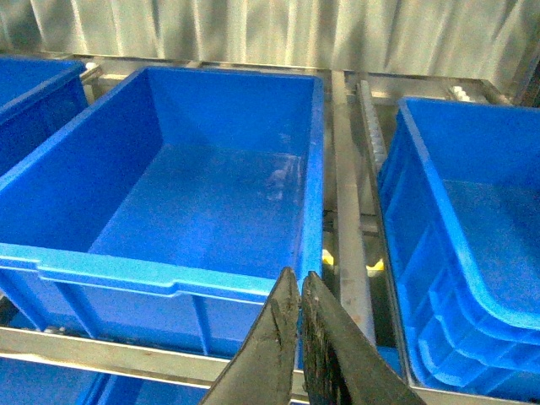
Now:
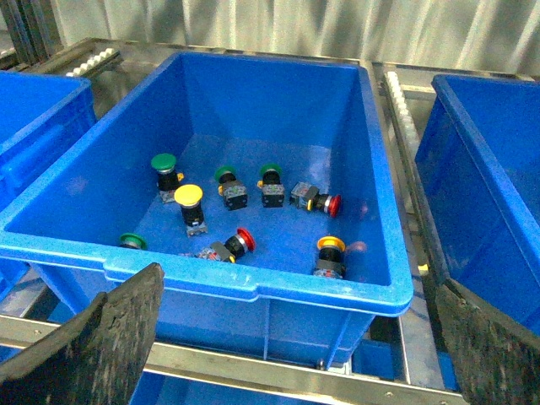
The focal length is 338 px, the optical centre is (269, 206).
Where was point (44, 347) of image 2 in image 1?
on the gripper
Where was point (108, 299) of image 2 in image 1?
on the gripper
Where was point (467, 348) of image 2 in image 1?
on the gripper
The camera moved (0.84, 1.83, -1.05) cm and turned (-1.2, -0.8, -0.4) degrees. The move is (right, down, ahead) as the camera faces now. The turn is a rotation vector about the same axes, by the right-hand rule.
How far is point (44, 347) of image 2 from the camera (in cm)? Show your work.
Match in image 1: it moves with the camera, so can't triangulate
Depth ≈ 6.0 cm
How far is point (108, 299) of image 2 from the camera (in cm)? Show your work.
Match in image 1: it moves with the camera, so can't triangulate
Depth ≈ 7.8 cm
